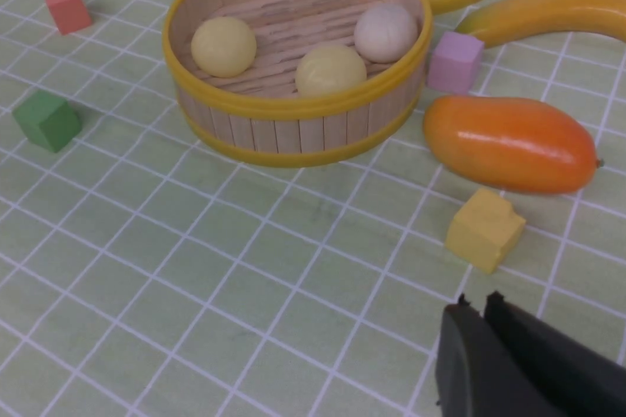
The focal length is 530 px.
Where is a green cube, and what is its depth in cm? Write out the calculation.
Pixel: (47, 119)
Edges: (28, 97), (67, 143)
Apparent size = √((67 − 28)² + (143 − 97)²) = 60 px
Physical size ≈ 5.0 cm
Distance = focal length × physical size / apparent size = 530 × 5.0 / 60 = 44.2 cm
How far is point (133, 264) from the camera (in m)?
0.390
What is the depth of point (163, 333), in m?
0.356
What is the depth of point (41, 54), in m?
0.557
